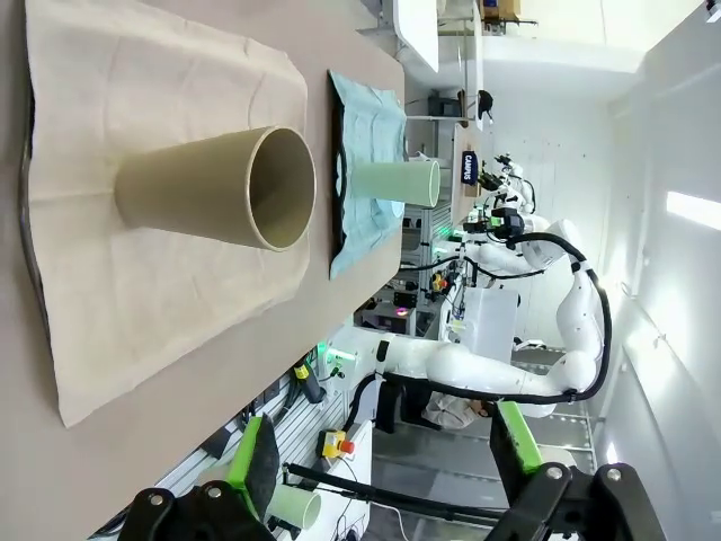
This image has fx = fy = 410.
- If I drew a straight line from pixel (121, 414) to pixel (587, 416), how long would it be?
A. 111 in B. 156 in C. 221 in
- C
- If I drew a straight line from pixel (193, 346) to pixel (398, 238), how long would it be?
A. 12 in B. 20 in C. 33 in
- C
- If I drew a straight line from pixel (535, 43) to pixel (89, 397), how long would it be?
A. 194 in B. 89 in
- A
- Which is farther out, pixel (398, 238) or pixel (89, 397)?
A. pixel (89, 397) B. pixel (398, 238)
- B
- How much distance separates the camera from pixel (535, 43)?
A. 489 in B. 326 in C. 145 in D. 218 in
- C
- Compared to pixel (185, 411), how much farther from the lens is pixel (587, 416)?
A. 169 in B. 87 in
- A
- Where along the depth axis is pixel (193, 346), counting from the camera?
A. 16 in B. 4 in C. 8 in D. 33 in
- A
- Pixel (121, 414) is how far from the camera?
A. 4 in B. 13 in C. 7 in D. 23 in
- B
